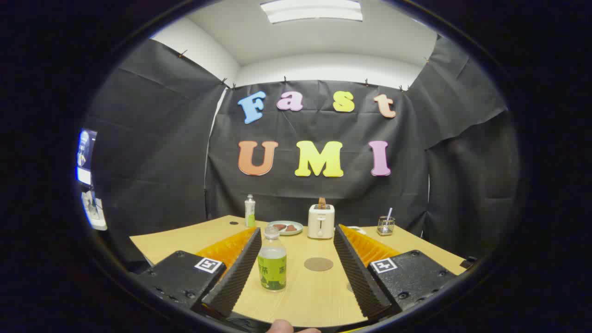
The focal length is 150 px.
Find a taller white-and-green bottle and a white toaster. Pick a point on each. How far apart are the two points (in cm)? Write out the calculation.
Taller white-and-green bottle: at (249, 210), depth: about 73.0 cm
White toaster: at (321, 221), depth: about 61.2 cm
Offset across the image: about 35.8 cm
Depth offset = 73.0 - 61.2 = 11.8 cm
Distance = sqrt(offset across the image^2 + depth offset^2) = sqrt(35.8^2 + 11.8^2) = 37.7 cm
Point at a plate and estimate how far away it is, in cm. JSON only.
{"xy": [286, 227], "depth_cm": 75.3}
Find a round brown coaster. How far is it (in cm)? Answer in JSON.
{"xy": [318, 264], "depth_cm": 37.2}
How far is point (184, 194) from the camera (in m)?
0.76
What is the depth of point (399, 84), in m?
1.10
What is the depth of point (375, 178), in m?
0.93
